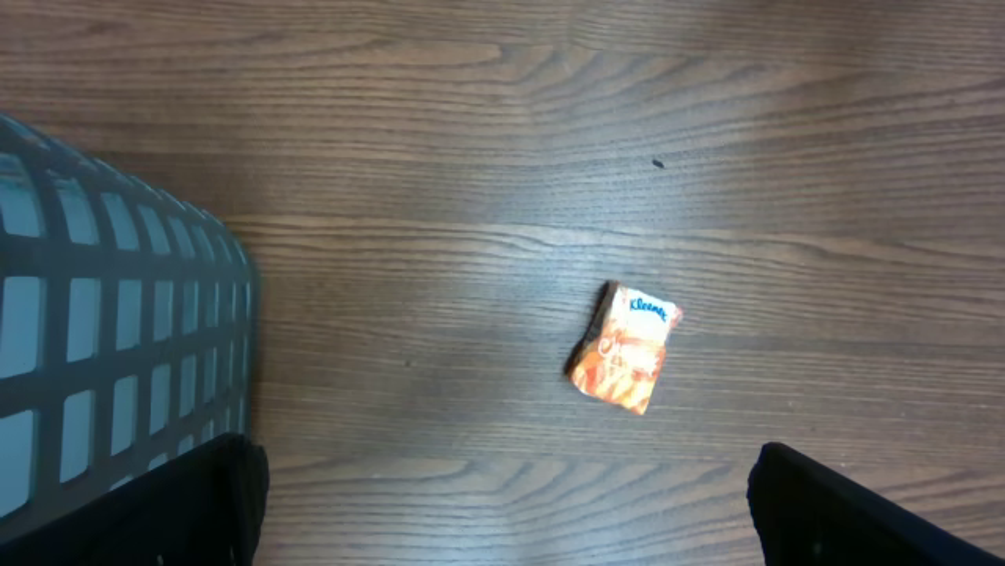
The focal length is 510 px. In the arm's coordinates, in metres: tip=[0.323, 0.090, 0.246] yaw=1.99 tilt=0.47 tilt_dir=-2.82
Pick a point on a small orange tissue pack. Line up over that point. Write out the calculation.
Small orange tissue pack: pixel (619, 359)
Spot straight below the gripper: (484, 337)
Offset right in the image ≈ 0.086 m
Offset up in the image ≈ -0.011 m
Image right, in the arm's axes = (cos(yaw), sin(yaw)) = (cos(1.99), sin(1.99)) = (-0.407, 0.913)
Image up, in the arm's axes = (-sin(yaw), cos(yaw)) = (-0.913, -0.407)
Move = offset right × image right + offset up × image up = 0.086 × (-0.407, 0.913) + (-0.011) × (-0.913, -0.407) = (-0.025, 0.083) m
New position = tip + move = (0.323, 0.090) + (-0.025, 0.083) = (0.298, 0.173) m
Distance to move = √((-0.025)² + 0.083²) = 0.087 m
Already lined up (within 0.02 m)? 0.087 ≥ 0.02, so no
